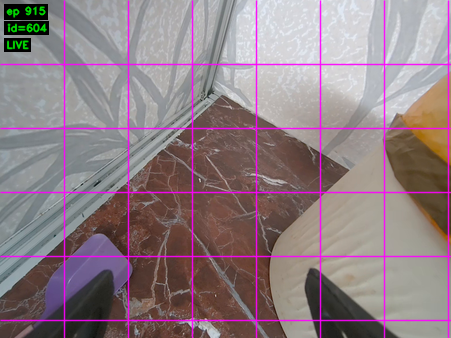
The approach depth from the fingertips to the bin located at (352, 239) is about 2.6 inches.
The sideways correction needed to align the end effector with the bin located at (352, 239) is 5.0 inches to the right.
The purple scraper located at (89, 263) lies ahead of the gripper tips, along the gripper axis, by 3.9 inches.
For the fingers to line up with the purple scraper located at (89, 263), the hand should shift 5.6 inches to the left.
